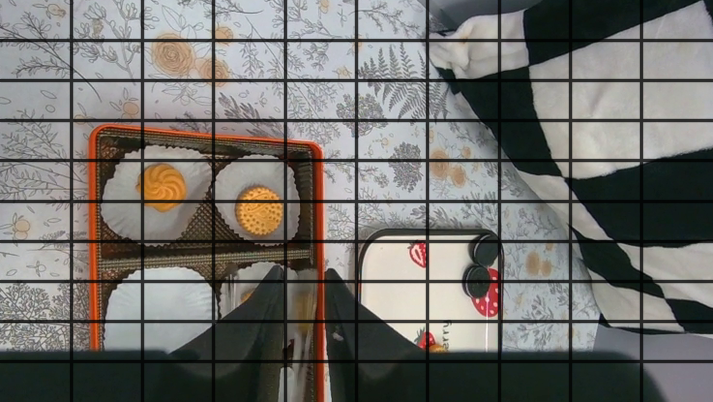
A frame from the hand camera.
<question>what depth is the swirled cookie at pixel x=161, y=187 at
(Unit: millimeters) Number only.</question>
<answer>362</answer>
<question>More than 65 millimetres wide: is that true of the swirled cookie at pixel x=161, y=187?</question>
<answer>no</answer>
